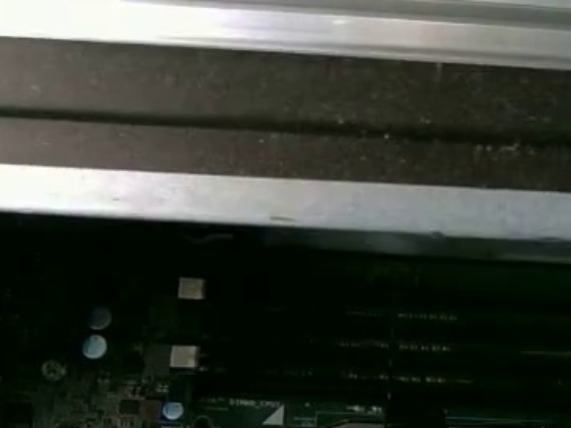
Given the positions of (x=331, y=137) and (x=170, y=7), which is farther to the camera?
(x=170, y=7)

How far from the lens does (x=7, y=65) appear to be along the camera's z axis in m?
0.068

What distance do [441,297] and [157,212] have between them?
157mm

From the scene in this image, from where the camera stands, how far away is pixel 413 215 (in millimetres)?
64

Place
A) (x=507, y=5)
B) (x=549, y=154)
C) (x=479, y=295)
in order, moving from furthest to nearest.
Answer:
1. (x=507, y=5)
2. (x=479, y=295)
3. (x=549, y=154)

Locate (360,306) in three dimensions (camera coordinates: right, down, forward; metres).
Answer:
(0.025, 0.031, 0.208)

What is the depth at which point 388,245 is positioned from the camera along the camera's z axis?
208 mm

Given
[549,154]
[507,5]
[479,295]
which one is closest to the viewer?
[549,154]

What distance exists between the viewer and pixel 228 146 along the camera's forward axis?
0.066 metres

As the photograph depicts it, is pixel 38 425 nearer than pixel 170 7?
Yes

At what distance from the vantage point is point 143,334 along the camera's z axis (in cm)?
21.4

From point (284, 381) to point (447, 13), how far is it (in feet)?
0.512

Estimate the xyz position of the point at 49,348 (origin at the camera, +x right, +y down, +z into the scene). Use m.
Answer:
(-0.076, 0.044, 0.217)

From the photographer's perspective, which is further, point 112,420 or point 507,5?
point 507,5

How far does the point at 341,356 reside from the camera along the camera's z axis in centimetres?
20.6

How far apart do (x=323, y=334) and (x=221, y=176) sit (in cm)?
15.0

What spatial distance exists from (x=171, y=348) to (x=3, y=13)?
15.5 centimetres

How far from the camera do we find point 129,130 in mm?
67

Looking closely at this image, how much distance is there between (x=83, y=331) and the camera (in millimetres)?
216

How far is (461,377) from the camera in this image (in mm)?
200

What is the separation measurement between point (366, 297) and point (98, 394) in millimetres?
92

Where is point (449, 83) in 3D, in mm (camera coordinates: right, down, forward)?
(17, -14, 63)

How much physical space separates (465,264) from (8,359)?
0.506 ft
